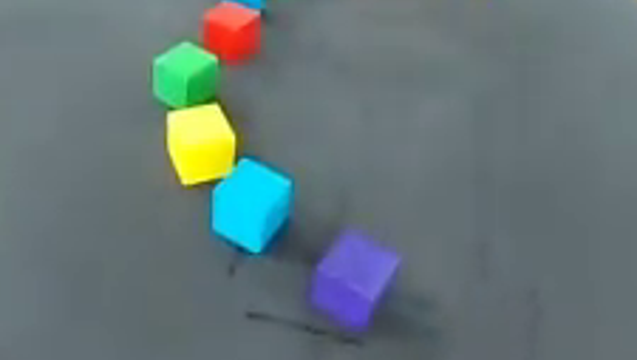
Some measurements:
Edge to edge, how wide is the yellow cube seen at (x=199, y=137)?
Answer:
~3.7cm
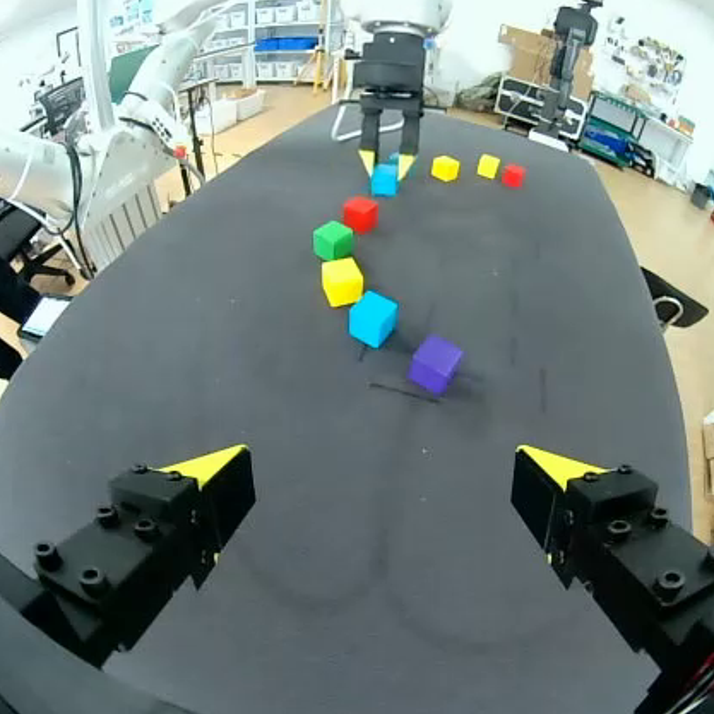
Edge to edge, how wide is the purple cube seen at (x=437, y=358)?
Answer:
~3.3cm
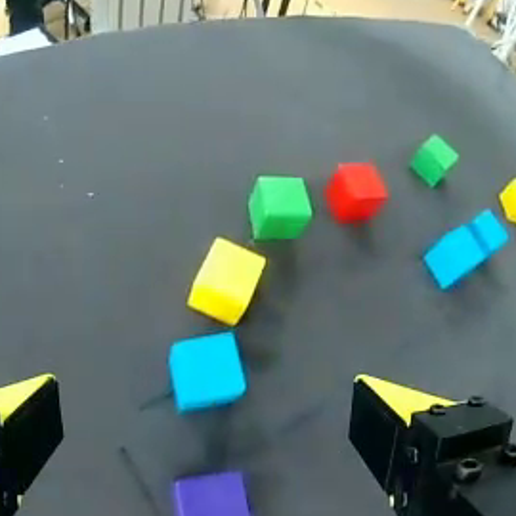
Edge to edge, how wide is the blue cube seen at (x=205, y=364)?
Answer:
~3.3cm
